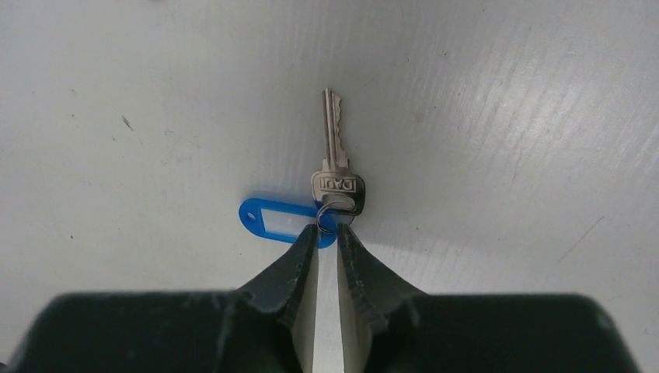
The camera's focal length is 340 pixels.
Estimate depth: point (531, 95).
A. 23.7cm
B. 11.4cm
B.

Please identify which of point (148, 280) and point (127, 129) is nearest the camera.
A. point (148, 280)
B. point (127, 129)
B.

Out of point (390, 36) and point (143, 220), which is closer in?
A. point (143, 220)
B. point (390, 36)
B.

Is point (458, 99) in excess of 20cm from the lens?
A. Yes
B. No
B.

